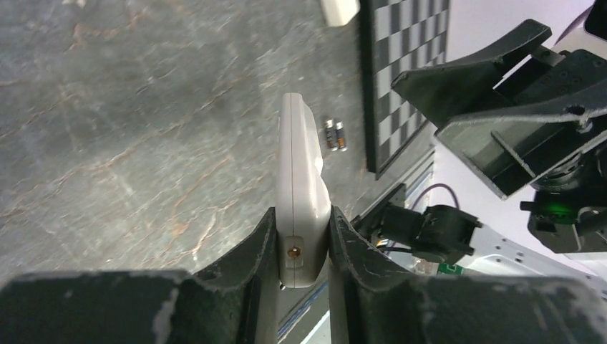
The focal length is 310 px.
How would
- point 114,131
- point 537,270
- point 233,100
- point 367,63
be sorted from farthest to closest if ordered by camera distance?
point 537,270 → point 367,63 → point 233,100 → point 114,131

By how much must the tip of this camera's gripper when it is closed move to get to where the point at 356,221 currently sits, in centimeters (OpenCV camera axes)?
(7.8, 5.8, 33.8)

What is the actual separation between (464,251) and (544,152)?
11.38 inches

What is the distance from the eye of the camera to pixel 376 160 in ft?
1.497

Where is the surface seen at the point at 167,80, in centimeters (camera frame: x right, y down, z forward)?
(-9.3, -6.1, 20.3)

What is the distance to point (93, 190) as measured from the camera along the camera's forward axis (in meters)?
0.182

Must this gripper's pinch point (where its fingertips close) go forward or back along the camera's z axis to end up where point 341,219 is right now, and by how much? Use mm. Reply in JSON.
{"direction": "back", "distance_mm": 29}

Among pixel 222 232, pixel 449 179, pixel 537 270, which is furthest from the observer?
pixel 449 179

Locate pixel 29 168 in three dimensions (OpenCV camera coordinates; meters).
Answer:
(-0.142, -0.002, 0.156)

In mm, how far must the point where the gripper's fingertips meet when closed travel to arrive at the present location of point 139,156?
122

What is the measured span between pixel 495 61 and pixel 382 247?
0.410 metres

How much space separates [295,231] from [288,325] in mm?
322

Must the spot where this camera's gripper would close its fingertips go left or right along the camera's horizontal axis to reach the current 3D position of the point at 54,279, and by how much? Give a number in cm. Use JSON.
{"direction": "left", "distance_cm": 2.7}

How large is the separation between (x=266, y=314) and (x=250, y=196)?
0.672 feet

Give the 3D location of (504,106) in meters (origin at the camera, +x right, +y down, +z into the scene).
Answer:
(0.147, -0.050, 0.230)

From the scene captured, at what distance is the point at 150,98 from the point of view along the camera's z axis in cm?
19.7

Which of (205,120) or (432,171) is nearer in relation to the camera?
(205,120)

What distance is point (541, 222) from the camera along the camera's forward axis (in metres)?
0.291

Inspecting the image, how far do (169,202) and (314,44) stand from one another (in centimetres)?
20.7

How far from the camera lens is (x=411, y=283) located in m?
0.038

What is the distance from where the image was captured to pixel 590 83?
194 millimetres

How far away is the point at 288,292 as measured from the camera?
0.374 m

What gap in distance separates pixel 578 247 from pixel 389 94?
0.271 m

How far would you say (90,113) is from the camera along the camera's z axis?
17.2 centimetres

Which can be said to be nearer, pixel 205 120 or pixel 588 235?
pixel 205 120

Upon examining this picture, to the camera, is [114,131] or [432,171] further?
[432,171]

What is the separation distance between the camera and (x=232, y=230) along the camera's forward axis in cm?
27.9
